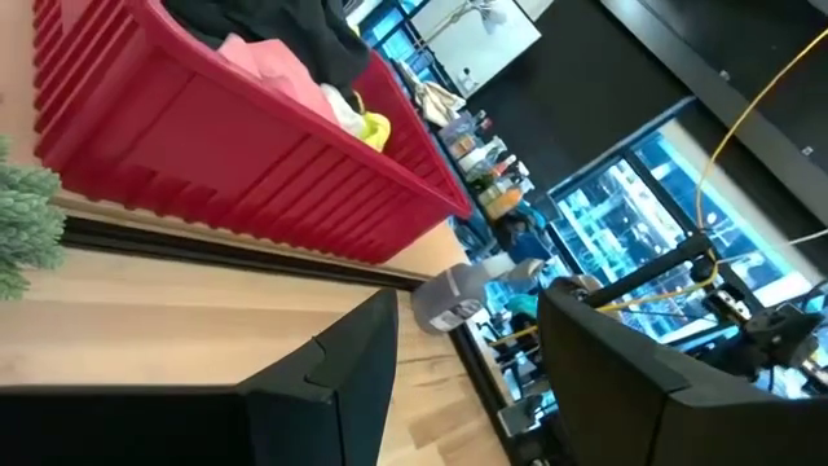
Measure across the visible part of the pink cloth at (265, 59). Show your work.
Actual size ≈ 15.3 cm
Endpoints: (231, 34), (328, 104)
Apparent size = √((328 - 231)² + (104 - 34)²) = 120 px
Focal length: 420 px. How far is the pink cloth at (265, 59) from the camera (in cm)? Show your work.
Depth = focal length · actual size / apparent size = 420 · 15.3 / 120 = 53.5 cm
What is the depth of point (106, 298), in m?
0.37
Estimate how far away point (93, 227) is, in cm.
38.3
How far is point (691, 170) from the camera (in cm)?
322.9
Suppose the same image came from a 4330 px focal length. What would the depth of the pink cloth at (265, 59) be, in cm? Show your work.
Depth = focal length · actual size / apparent size = 4330 · 15.3 / 120 = 552.1 cm
